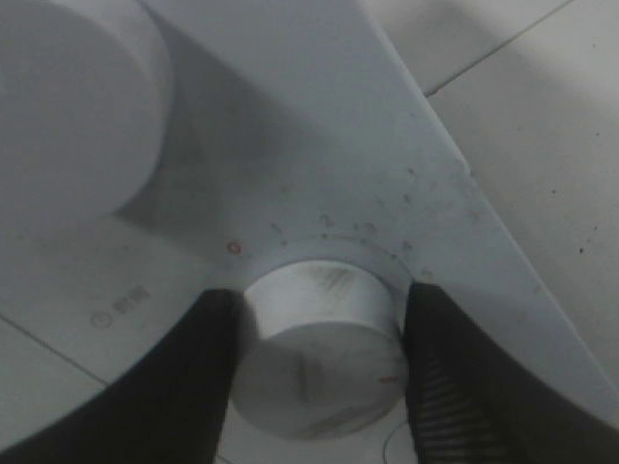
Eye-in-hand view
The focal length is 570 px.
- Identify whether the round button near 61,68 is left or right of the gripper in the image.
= left
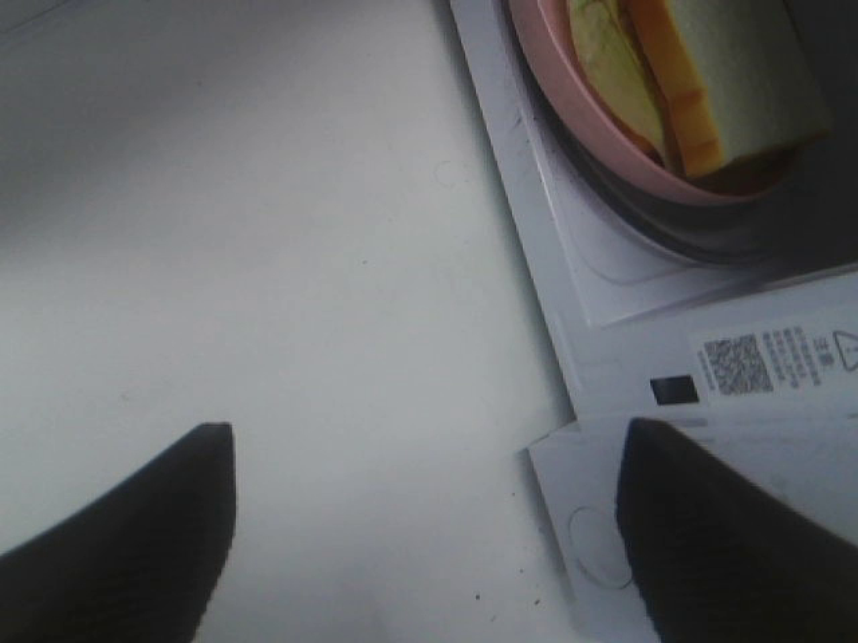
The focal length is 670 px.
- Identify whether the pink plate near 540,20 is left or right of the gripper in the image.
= right
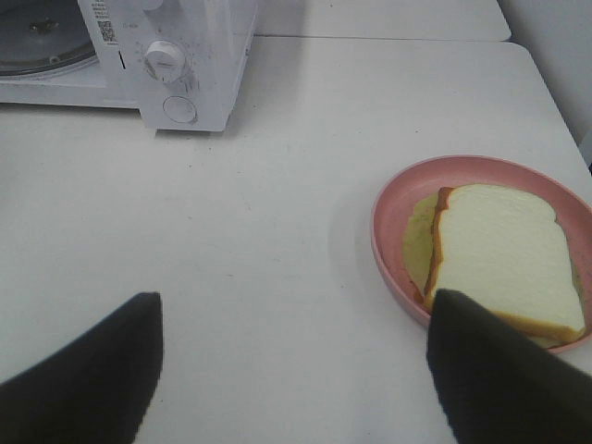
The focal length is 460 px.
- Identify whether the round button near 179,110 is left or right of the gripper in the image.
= left
